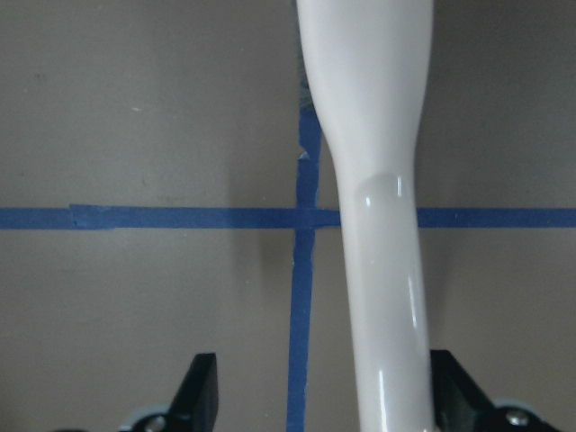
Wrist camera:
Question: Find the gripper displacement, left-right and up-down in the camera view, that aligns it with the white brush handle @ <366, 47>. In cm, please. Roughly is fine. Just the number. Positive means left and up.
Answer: (-1, 11)

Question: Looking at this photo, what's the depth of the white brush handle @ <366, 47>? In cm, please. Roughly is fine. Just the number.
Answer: 12

